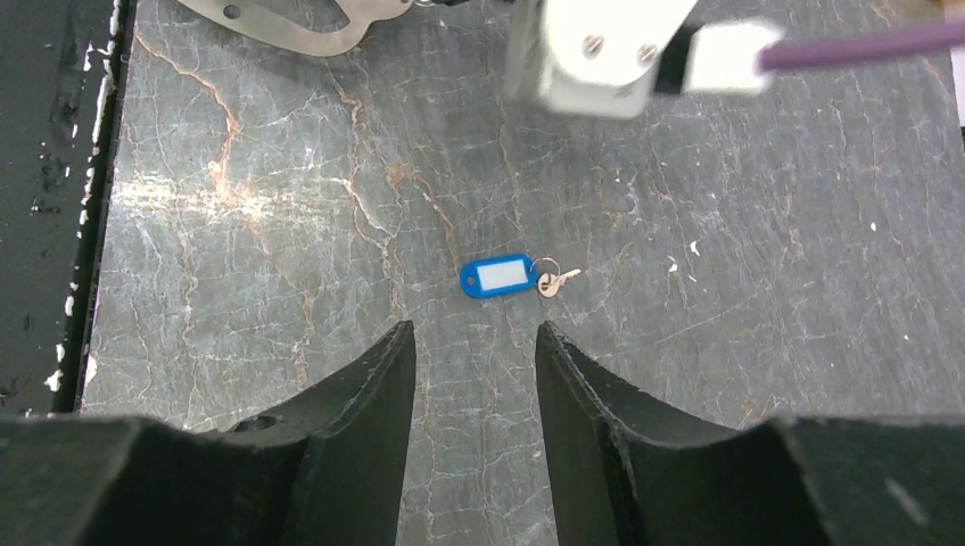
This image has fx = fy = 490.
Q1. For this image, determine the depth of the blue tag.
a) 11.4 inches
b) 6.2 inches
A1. a

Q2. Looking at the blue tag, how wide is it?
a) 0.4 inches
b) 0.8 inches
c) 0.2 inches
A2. b

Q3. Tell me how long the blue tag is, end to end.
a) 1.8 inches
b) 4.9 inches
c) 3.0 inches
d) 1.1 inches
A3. a

